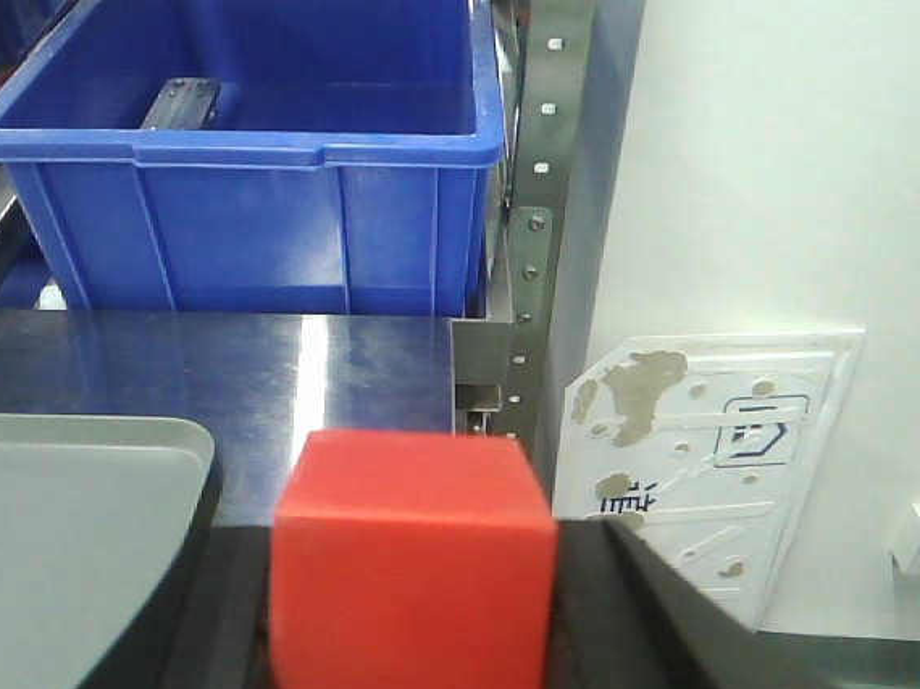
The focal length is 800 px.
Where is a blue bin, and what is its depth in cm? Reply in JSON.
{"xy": [330, 194], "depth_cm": 54.6}
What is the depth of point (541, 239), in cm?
69.5
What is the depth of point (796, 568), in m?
1.086
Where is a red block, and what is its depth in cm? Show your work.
Position in the image: (412, 552)
Endpoints: (271, 590), (548, 608)
Apparent span = √((548 - 271)² + (608 - 590)²) = 278 px
True span ≈ 3.3 cm
Distance = focal length · true span / apparent span = 800 · 3.3 / 278 = 9.5 cm
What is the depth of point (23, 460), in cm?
46.3
